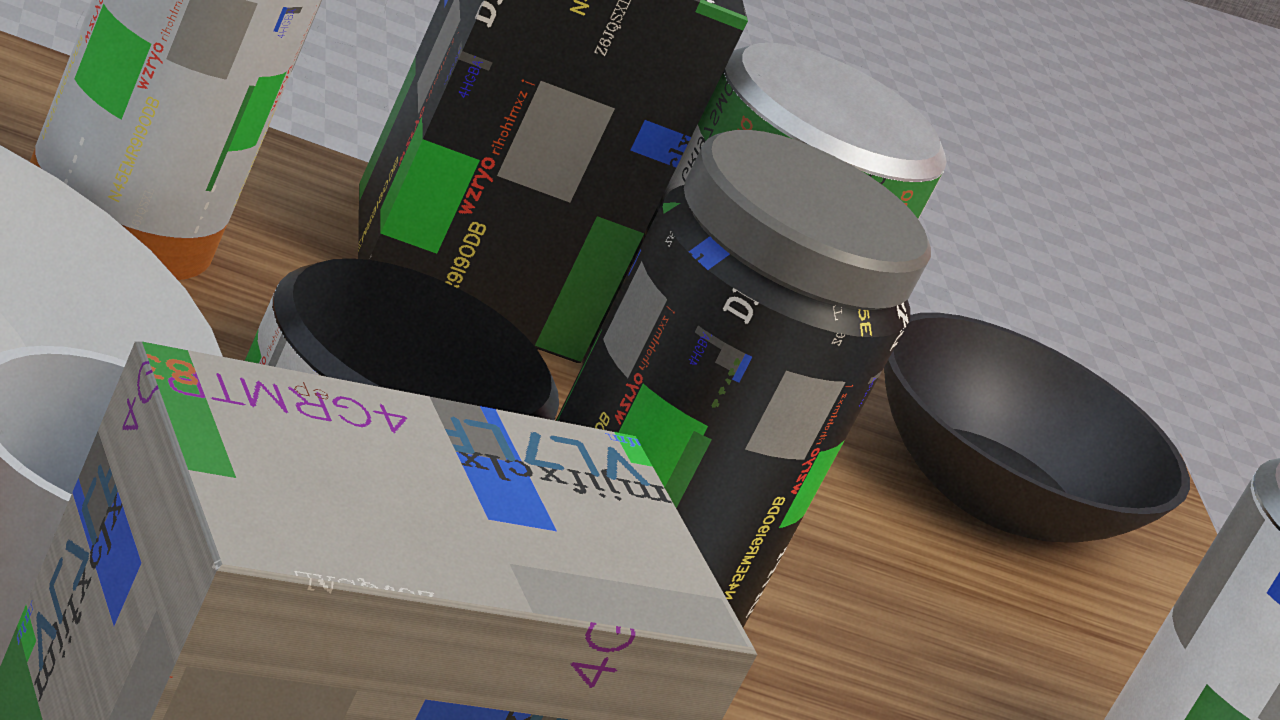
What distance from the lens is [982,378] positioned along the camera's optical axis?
1.048 metres

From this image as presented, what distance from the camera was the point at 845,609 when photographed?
908mm

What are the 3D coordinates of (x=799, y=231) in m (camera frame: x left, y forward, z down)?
(-0.040, 0.782, -0.032)

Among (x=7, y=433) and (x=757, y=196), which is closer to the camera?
(x=7, y=433)

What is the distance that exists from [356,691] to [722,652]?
0.208 feet

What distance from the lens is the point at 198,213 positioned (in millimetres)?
893

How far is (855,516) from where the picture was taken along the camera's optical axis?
3.154 feet

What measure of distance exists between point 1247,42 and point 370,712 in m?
3.661

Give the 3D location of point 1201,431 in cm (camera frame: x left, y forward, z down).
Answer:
(-51.3, 284.8, 6.5)

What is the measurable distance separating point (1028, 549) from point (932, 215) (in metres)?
2.048

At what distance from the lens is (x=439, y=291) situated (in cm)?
88.9

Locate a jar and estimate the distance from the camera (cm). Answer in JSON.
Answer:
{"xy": [752, 340], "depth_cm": 78.9}

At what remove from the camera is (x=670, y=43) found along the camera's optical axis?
0.919 meters

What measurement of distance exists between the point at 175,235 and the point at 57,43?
167.4cm

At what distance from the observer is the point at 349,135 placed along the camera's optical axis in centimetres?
260.7

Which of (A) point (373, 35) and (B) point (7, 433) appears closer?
(B) point (7, 433)

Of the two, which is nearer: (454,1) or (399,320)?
(399,320)

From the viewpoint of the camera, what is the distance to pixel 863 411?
3.376ft
